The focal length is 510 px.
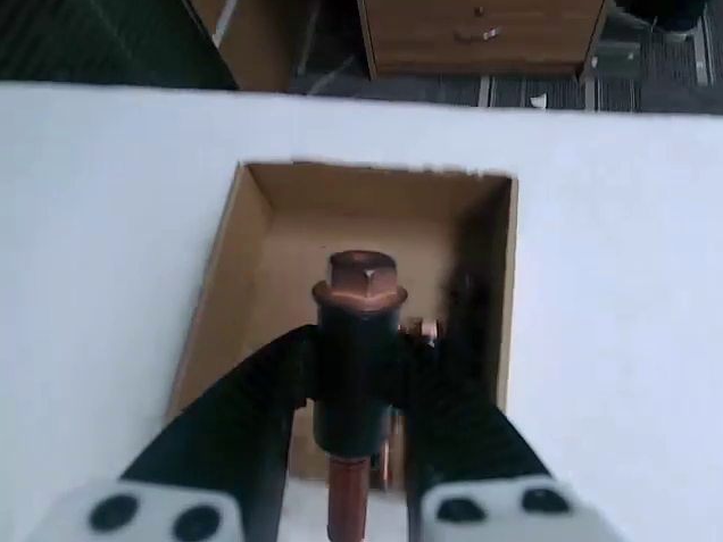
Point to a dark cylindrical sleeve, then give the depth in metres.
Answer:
(355, 378), 0.123 metres

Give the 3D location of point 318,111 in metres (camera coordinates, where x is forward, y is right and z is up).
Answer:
(0.370, -0.031, 0.114)

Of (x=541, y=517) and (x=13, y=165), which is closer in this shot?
(x=541, y=517)

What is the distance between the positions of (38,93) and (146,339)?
25.8 cm

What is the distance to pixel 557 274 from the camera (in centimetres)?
29.0

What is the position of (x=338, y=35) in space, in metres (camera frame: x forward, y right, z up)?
(1.357, -0.061, 0.620)

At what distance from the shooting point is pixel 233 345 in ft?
0.970

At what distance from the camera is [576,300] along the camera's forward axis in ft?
0.923

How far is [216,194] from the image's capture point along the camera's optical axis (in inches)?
13.97

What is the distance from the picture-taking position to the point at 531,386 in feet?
0.875

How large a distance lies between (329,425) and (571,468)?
0.555 ft

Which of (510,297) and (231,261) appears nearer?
(510,297)

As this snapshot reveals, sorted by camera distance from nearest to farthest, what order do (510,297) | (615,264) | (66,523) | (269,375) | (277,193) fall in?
(66,523) < (269,375) < (510,297) < (615,264) < (277,193)

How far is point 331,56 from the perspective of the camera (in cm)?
133.7

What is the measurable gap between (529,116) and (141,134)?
0.921 feet

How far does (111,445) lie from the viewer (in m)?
0.293

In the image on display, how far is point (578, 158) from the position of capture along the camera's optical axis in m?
0.318
